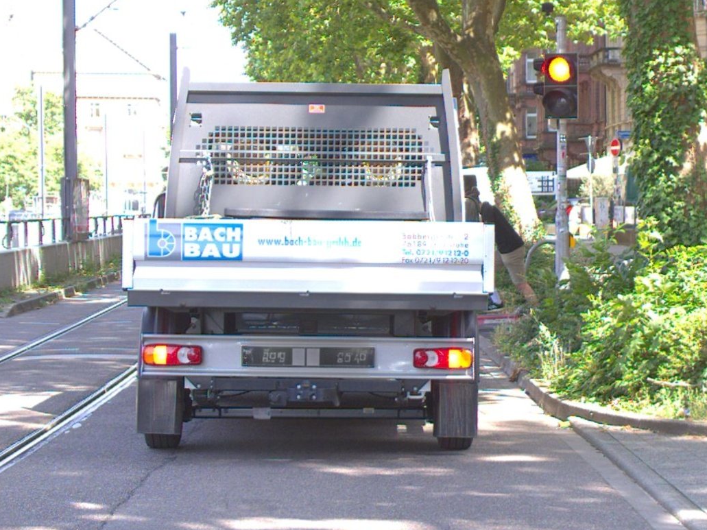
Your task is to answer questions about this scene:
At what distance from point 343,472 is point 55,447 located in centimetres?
224

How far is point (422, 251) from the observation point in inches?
513

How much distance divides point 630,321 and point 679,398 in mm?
994

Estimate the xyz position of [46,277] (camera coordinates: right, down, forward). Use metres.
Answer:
(-4.78, 0.19, 36.65)

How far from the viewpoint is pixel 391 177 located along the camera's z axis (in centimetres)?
1545

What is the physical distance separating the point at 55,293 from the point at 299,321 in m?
22.5

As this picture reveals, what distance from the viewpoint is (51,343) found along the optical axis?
2544 cm

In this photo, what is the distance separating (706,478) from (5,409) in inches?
249

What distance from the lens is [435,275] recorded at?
13.0 m

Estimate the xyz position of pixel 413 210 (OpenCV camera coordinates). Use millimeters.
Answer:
(397, -352, 15466)

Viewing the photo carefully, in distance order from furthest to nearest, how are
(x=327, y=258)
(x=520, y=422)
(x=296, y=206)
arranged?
(x=520, y=422), (x=296, y=206), (x=327, y=258)

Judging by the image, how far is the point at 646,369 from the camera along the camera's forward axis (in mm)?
16148

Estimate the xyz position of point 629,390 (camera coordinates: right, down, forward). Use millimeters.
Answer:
(1929, 872, 16421)

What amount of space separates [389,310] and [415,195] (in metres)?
2.50

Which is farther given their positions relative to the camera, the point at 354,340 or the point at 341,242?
the point at 354,340

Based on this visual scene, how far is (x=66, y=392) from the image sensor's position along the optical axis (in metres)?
18.6

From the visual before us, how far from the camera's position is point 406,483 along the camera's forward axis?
42.2 feet

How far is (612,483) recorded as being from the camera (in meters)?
12.9

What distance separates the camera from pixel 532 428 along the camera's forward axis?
16193mm

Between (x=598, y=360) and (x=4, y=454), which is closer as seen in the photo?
(x=4, y=454)

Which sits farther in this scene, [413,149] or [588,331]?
[588,331]

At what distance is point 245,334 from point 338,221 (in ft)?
3.83

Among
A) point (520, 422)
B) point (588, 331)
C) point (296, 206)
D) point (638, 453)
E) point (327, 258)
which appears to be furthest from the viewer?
point (588, 331)
